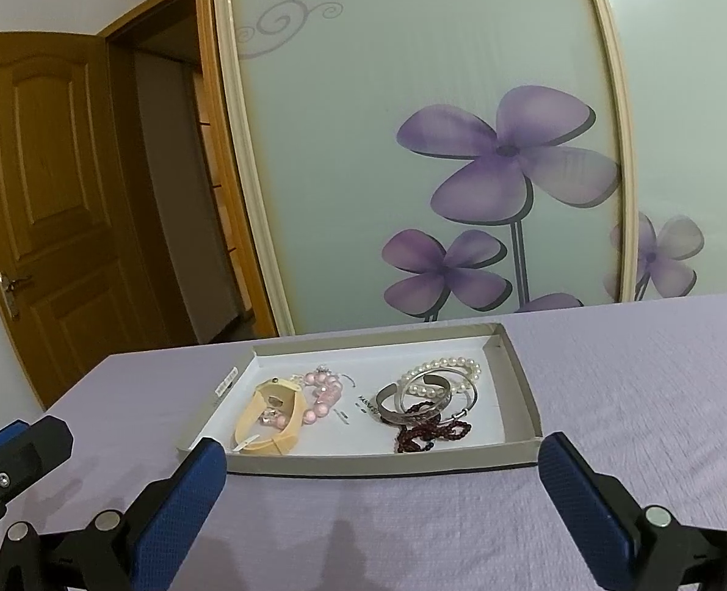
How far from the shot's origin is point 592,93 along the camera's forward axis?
1.979 ft

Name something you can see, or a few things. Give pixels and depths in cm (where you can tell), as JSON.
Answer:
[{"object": "pearl bracelet", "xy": [473, 367]}, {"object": "shallow grey cardboard tray", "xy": [384, 464], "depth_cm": 24.1}, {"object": "dark red bead string", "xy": [430, 432]}, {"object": "beige band", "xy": [271, 417]}, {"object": "lilac tablecloth", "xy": [659, 398], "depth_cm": 24.8}, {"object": "wooden door", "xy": [49, 209]}]

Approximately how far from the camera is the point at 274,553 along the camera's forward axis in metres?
0.197

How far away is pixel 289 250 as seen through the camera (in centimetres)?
83.2

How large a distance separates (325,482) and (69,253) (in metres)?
1.500

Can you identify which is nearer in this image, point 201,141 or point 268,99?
point 268,99

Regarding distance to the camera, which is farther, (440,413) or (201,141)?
(201,141)

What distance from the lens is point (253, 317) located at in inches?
116.18

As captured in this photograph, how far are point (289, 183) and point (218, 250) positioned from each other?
1.990m

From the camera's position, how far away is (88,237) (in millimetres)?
1269

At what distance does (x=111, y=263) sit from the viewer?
139.9cm

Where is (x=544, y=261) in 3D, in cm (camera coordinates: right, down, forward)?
(39.3, -8.2, 75.3)

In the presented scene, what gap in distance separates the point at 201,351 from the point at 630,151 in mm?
914

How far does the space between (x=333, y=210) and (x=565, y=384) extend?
60.1 cm

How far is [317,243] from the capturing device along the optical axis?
81.7cm

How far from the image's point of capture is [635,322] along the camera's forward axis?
0.377 meters

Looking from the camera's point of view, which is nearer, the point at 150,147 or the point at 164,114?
the point at 150,147

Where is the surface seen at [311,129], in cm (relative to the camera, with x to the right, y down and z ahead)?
(-11.0, -34.8, 72.8)
